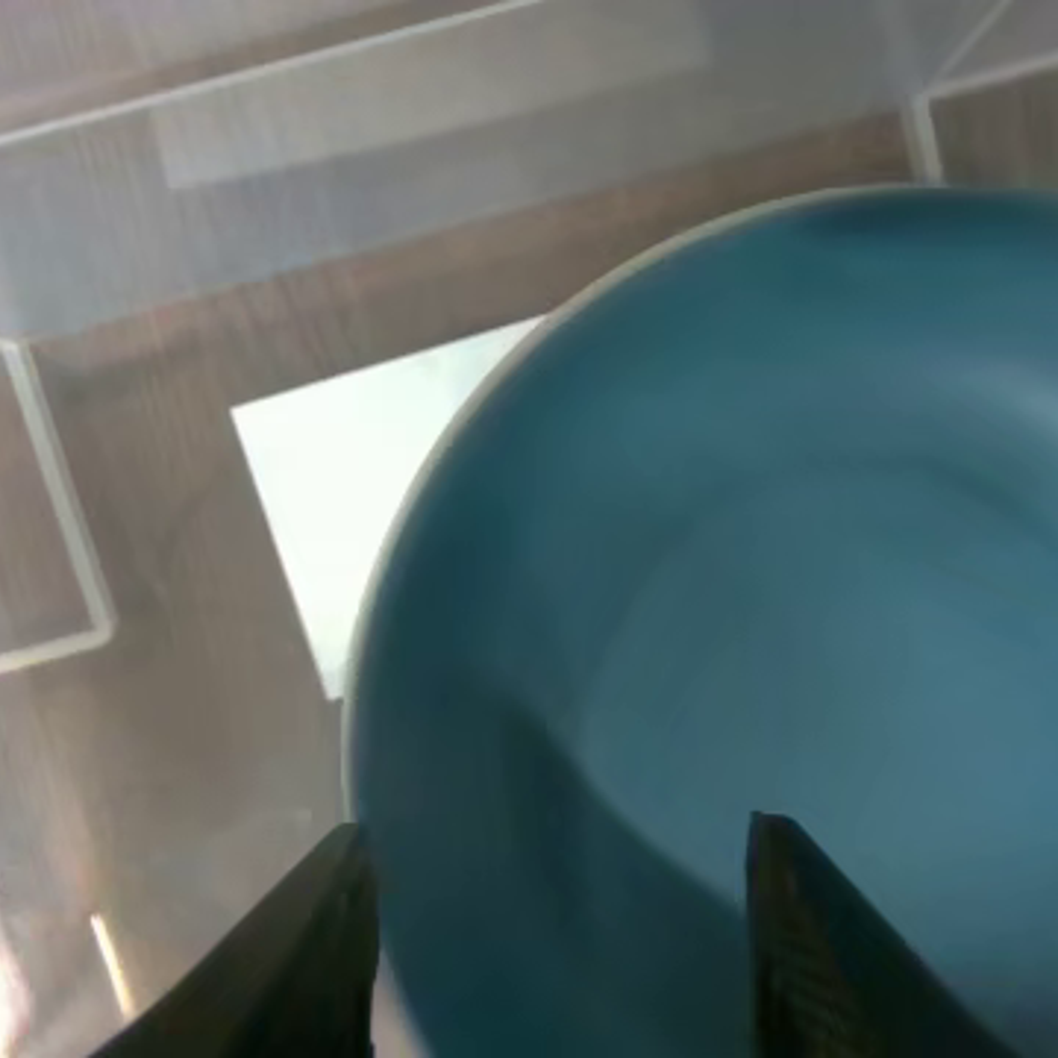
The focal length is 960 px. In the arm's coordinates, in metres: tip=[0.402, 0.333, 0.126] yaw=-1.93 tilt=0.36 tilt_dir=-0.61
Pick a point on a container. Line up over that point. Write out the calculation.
Container: pixel (13, 233)
Spot straight below the gripper: (496, 661)
Gap right in the picture ≈ -0.106 m
Gap up in the picture ≈ 0.089 m
Picture right, in the arm's axes = (cos(yaw), sin(yaw)) = (cos(-1.93), sin(-1.93)) = (-0.352, -0.936)
Picture up, in the arm's axes = (-sin(yaw), cos(yaw)) = (0.936, -0.352)
Move = gap right × picture right + gap up × picture up = -0.106 × (-0.352, -0.936) + 0.089 × (0.936, -0.352) = (0.121, 0.068) m
Goal = tip + move = (0.402, 0.333) + (0.121, 0.068) = (0.523, 0.401) m
Length of the move = √(0.121² + 0.068²) = 0.139 m
Lined up before moving (within 0.02 m)? 0.139 ≥ 0.02, so no
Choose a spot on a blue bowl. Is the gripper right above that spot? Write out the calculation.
Blue bowl: pixel (941, 542)
Spot straight below the gripper: (496, 661)
Gap right in the picture ≈ 0.096 m
Gap up in the picture ≈ 0.023 m
Picture right, in the arm's axes = (cos(yaw), sin(yaw)) = (cos(-1.93), sin(-1.93)) = (-0.352, -0.936)
Picture up, in the arm's axes = (-sin(yaw), cos(yaw)) = (0.936, -0.352)
Move = gap right × picture right + gap up × picture up = 0.096 × (-0.352, -0.936) + 0.023 × (0.936, -0.352) = (-0.012, -0.098) m
Goal = tip + move = (0.402, 0.333) + (-0.012, -0.098) = (0.390, 0.235) m
Length of the move = √((-0.012)² + (-0.098)²) = 0.099 m
Lined up (within 0.02 m)? 0.099 ≥ 0.02, so no
